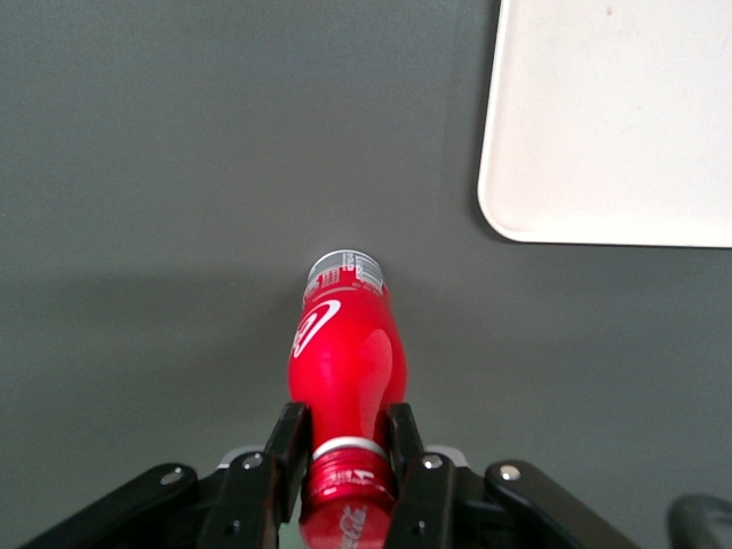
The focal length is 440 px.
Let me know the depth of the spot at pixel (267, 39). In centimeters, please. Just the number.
24.3
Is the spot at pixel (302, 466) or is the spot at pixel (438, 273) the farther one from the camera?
spot at pixel (438, 273)
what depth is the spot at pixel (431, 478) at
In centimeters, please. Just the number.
10.0
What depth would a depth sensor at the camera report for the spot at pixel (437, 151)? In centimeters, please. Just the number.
27.5
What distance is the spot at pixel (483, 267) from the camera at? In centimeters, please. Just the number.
30.4
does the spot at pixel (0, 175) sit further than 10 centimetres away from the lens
yes
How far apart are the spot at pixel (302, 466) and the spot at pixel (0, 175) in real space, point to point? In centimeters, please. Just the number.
24.8
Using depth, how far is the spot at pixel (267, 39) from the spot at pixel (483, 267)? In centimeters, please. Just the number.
19.4
